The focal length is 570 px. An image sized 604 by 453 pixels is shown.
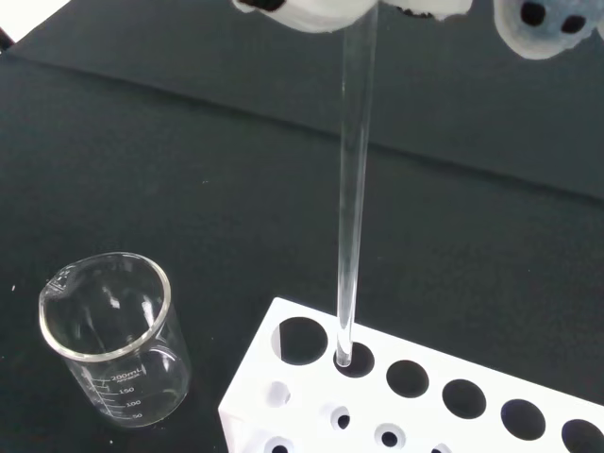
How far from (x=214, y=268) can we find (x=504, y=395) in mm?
237

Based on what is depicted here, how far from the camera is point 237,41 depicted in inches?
25.83

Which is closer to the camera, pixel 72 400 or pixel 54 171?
pixel 72 400

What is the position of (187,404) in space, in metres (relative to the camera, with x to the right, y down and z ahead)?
(-0.076, 0.115, 0.377)

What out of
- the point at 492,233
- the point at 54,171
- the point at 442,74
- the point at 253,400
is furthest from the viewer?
the point at 442,74

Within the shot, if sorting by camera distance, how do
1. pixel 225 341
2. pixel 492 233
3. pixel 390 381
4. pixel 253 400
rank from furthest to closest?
pixel 492 233 > pixel 225 341 > pixel 390 381 > pixel 253 400

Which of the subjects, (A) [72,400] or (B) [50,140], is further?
(B) [50,140]

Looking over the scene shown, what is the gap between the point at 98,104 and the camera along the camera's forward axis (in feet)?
1.906

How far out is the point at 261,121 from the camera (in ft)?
1.850

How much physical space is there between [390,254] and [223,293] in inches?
5.28

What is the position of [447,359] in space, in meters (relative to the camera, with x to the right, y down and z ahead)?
(0.074, 0.069, 0.301)

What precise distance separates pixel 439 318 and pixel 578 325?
98mm

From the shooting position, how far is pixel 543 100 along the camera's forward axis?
1.912ft

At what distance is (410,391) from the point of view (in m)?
0.313

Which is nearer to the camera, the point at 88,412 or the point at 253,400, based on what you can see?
the point at 253,400

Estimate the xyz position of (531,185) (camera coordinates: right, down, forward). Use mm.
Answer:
(198, -37, 506)

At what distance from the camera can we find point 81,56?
636 mm

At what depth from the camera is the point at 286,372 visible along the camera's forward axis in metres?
0.297

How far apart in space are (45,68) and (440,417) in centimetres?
54.8

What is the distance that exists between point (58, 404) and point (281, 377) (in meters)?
0.173

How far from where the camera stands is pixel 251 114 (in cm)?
57.0

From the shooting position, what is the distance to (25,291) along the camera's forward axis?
435mm
